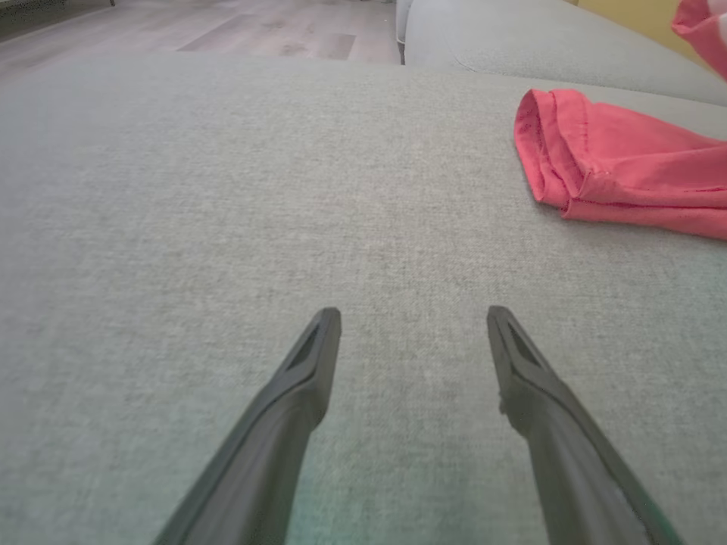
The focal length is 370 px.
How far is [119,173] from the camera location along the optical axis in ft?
0.65

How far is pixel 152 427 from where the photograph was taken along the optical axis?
0.12m

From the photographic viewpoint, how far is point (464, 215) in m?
0.17

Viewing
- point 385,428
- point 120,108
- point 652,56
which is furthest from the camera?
point 652,56

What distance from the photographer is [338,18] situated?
2.43 metres

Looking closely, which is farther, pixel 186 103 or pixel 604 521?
pixel 186 103

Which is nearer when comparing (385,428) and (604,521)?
(604,521)

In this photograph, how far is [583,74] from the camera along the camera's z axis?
0.54 meters

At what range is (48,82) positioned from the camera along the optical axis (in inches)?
12.14

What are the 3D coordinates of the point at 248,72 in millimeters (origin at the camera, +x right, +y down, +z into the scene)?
(-92, -161, 315)

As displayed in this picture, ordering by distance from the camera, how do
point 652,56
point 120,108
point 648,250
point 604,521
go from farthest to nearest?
1. point 652,56
2. point 120,108
3. point 648,250
4. point 604,521

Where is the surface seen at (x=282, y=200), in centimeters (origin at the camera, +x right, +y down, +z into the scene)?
(-3.8, -3.4, 18.2)

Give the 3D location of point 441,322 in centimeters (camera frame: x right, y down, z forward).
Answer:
(2.9, 1.9, 13.6)

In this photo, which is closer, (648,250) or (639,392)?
(639,392)

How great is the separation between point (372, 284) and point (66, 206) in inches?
5.72

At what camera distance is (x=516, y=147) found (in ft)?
0.69

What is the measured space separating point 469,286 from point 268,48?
2.03m

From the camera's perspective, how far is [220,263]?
155 mm

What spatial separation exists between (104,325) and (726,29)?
0.31 m

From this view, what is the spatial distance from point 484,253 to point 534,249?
0.02 meters

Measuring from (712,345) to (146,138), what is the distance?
29.6 centimetres

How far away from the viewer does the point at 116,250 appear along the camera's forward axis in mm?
161

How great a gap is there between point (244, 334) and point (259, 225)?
56 mm
